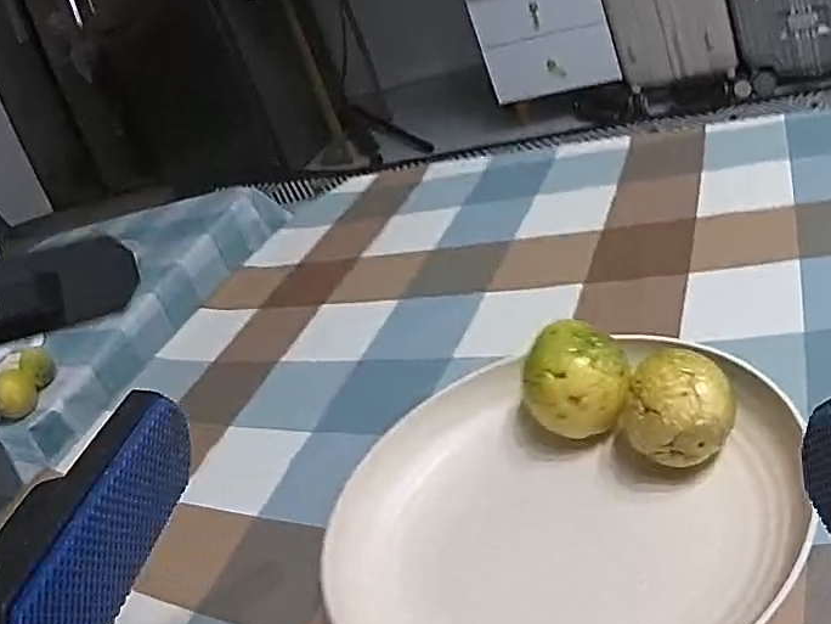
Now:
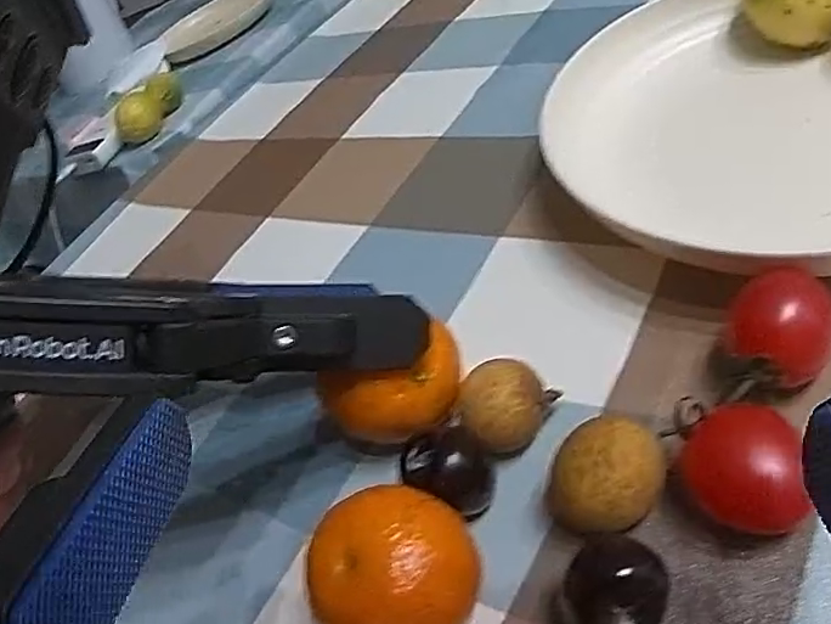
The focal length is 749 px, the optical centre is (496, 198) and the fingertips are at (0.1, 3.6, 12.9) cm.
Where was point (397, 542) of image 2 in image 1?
out of view
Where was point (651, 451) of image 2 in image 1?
out of view
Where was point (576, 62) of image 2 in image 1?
[364, 468]
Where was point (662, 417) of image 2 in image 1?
out of view
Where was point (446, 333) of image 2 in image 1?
out of view
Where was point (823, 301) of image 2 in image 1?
out of view
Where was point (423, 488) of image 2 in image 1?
out of view
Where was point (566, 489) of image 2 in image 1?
out of view
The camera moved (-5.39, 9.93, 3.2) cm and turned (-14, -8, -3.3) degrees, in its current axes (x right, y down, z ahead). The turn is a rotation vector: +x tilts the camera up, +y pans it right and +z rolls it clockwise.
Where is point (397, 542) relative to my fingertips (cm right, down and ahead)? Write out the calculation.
Same point in image 1: out of view, so can't triangulate
Depth ≈ 15.3 cm
Right of the camera ≈ -2.2 cm
Down from the camera ≈ 7.7 cm
Offset = (right, down, depth) − fingertips = (-2.2, 7.7, 15.3) − (0.1, 3.6, 12.9) = (-2.3, 4.1, 2.4) cm
Is that point where the fingertips would close? no
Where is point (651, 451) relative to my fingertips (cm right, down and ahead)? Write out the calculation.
Same point in image 1: out of view, so can't triangulate
Depth ≈ 16.7 cm
Right of the camera ≈ 3.7 cm
Down from the camera ≈ 6.0 cm
Offset = (right, down, depth) − fingertips = (3.7, 6.0, 16.7) − (0.1, 3.6, 12.9) = (3.6, 2.4, 3.8) cm
Is that point where the fingertips would close? no
